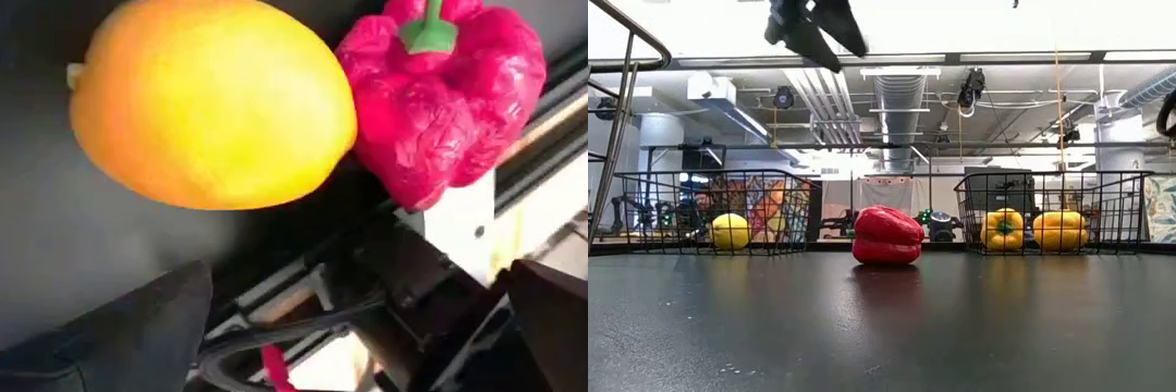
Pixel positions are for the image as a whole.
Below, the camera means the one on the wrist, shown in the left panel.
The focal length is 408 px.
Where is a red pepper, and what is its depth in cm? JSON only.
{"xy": [441, 82], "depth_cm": 14.2}
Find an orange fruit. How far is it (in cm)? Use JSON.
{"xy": [212, 100], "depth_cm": 10.3}
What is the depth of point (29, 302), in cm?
15.4
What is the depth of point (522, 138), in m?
0.263
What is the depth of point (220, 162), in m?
0.112
